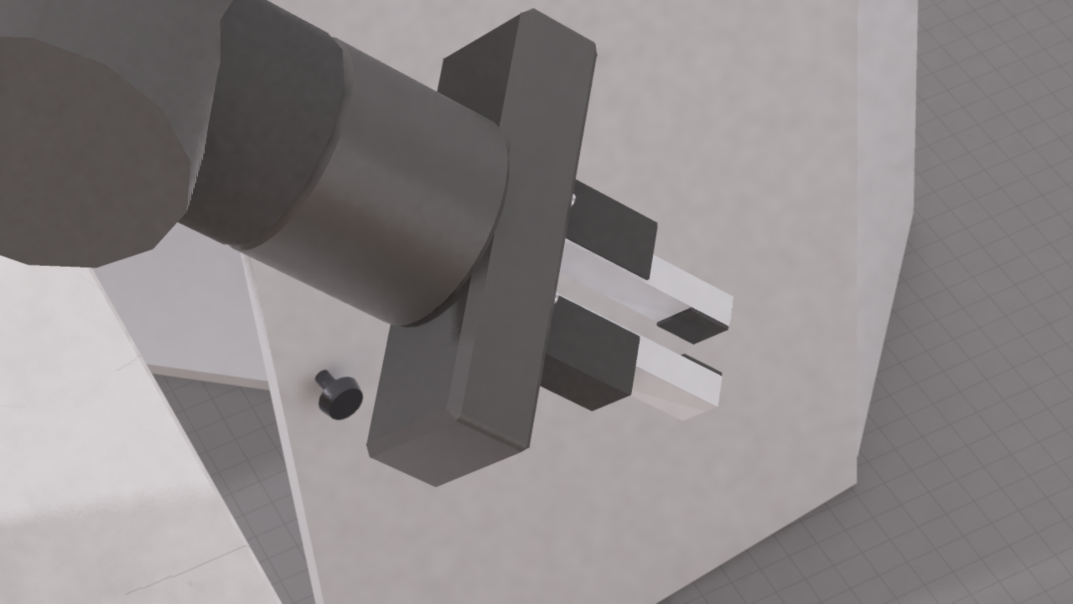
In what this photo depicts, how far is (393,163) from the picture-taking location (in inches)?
34.47

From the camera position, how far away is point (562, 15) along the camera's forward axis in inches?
69.21

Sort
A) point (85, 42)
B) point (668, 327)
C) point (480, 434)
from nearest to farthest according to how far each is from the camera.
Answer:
point (85, 42) < point (480, 434) < point (668, 327)

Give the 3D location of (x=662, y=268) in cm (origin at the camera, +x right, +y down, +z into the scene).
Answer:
(4.0, -1.0, 96.3)

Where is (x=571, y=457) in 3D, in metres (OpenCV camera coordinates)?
(0.023, 0.104, 2.030)

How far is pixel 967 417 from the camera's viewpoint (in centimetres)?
230.1

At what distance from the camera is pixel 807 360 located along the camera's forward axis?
2.12m

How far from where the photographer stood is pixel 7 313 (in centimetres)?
135.6

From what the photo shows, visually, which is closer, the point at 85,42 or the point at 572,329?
the point at 85,42

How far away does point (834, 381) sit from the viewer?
2.16m

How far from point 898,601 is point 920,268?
12.95 inches

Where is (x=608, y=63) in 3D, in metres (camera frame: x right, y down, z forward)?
(0.043, -0.142, 1.807)

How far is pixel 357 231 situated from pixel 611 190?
39.82 inches

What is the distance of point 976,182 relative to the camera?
246.7cm

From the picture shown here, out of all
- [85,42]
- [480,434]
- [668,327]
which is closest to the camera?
[85,42]

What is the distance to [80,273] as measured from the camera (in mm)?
1369

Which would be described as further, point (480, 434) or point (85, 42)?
point (480, 434)

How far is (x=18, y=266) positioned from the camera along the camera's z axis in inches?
54.15

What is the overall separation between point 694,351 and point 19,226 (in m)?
1.22

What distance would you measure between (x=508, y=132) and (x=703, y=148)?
1.00 meters

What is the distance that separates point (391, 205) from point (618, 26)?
929 mm

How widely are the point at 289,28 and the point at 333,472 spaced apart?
1.04 metres
